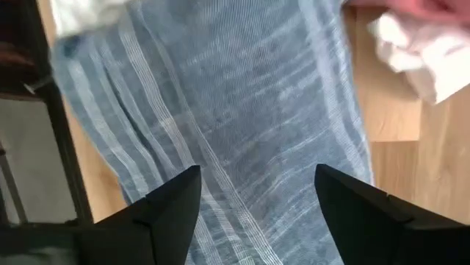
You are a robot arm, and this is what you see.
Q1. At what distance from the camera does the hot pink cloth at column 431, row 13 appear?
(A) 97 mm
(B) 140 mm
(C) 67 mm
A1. (B)

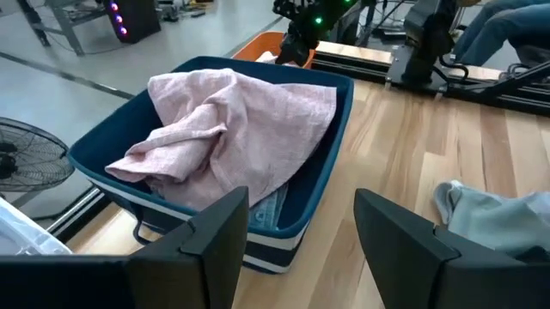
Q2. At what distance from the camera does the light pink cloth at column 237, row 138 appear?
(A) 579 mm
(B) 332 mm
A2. (B)

